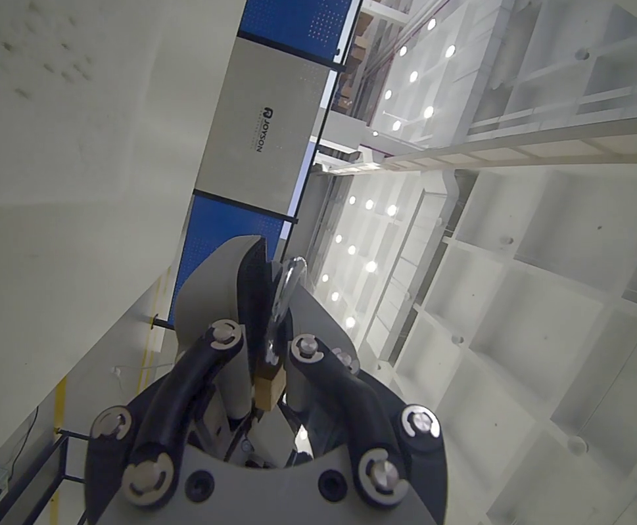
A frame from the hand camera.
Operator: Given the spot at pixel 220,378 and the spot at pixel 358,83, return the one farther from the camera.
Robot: The spot at pixel 358,83
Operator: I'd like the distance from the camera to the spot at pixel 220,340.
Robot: 0.3 feet
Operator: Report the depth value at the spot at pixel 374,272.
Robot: 24.6 feet
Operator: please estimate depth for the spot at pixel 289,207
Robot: 9.5 feet
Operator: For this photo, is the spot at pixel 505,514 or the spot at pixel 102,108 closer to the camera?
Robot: The spot at pixel 102,108
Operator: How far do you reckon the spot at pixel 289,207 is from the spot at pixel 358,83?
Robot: 18.7 feet
